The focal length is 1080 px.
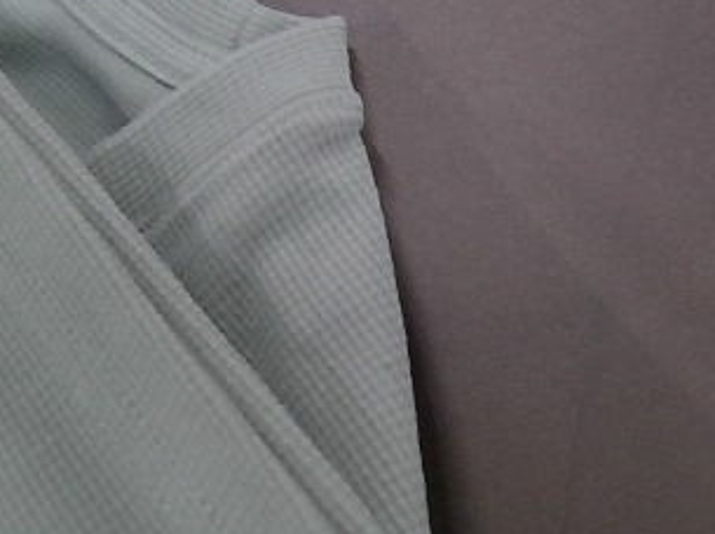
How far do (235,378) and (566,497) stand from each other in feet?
0.23

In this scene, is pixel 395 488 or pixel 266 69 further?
pixel 266 69

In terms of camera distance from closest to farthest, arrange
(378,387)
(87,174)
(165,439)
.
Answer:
(165,439), (378,387), (87,174)

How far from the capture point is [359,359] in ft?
0.67

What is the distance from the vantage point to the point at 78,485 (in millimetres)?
185

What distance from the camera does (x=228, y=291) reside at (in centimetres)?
21.8

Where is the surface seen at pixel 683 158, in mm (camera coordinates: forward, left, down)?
(210, -62, -21)

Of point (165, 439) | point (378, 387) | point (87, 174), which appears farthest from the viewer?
point (87, 174)

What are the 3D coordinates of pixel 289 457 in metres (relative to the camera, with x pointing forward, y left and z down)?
(0.172, 0.011, 0.031)

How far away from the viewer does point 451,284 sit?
214mm

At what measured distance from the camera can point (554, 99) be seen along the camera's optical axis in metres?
0.22

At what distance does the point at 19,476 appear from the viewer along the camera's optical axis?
192mm

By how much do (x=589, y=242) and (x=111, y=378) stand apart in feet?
0.31

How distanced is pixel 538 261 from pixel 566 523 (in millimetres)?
51

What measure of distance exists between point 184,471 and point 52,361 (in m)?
0.04

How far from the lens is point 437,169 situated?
0.716ft

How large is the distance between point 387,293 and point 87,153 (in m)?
0.07

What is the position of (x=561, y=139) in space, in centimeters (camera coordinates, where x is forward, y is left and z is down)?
(21.5, -4.0, -2.5)

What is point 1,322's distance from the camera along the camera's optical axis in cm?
20.7

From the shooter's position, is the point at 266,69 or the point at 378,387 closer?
the point at 378,387

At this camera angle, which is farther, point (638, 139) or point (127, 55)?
point (127, 55)

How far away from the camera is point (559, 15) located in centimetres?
21.9

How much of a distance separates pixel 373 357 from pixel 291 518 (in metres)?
0.04
